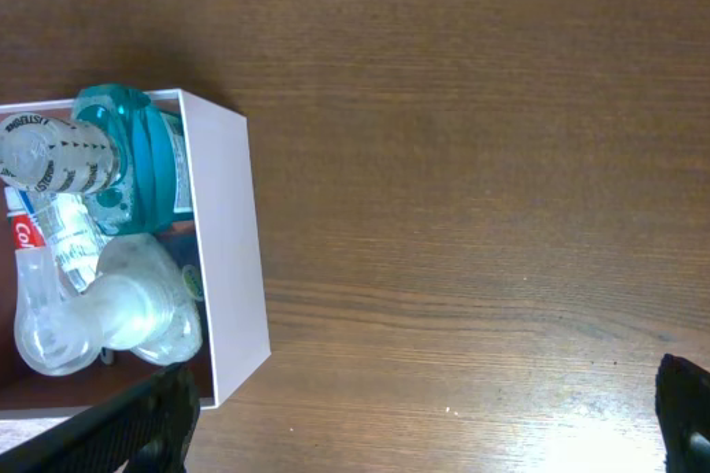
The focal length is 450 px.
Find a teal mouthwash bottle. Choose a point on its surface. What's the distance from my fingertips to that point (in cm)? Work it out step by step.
Where the fingertips would meet: pixel (409, 388), depth ~ 9.5 cm
Teal mouthwash bottle: pixel (107, 156), depth ~ 19.8 cm
Forward = object depth - fingertip depth = 19.8 - 9.5 = 10.3 cm
Right of the fingertips ~ -13.6 cm
Down from the fingertips ~ -6.5 cm
Straight-line distance = sqrt(forward**2 + right**2 + down**2) = sqrt(10.3**2 + (-13.6)**2 + (-6.5)**2) = 18.3 cm
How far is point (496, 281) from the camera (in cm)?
34.7
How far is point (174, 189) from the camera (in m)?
0.241
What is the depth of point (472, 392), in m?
0.354
